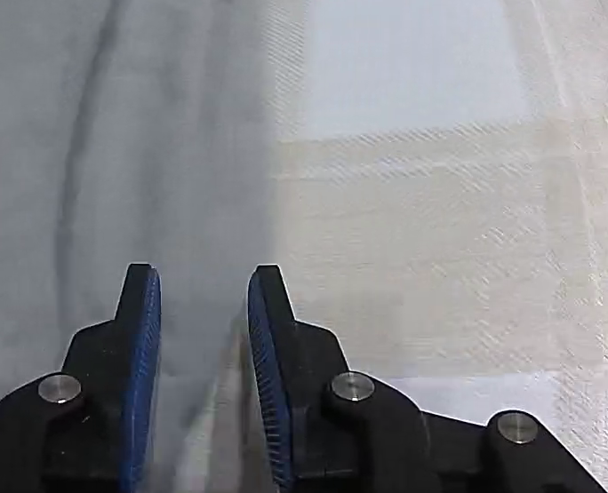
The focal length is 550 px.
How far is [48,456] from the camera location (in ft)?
0.22

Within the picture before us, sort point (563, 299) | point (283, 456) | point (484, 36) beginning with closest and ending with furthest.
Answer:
point (283, 456) < point (563, 299) < point (484, 36)

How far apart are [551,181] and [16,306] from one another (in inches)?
6.83

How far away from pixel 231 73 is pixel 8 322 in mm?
118

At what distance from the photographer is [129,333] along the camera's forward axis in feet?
0.31

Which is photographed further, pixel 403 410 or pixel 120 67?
pixel 120 67

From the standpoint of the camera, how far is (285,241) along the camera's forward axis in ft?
0.53

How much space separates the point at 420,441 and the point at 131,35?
0.19 metres

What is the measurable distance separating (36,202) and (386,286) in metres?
0.12

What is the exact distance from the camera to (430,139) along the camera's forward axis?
0.533 ft

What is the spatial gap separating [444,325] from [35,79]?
18.8cm

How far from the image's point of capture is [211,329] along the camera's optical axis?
0.15 m

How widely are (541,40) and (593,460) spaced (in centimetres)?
13.1

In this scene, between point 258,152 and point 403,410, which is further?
point 258,152

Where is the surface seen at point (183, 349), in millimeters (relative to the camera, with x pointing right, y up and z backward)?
(-33, -30, -149)

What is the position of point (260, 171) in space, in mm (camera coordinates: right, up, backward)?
(-14, 24, -171)

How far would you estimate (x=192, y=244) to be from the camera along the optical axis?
16.1 cm

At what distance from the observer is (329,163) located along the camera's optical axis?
0.17 m

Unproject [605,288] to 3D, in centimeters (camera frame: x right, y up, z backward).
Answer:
(8.2, -1.4, -13.1)

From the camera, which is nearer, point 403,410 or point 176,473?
point 403,410

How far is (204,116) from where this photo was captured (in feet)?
0.58

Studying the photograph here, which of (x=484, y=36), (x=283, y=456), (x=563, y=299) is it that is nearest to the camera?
(x=283, y=456)

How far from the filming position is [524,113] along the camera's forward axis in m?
0.16
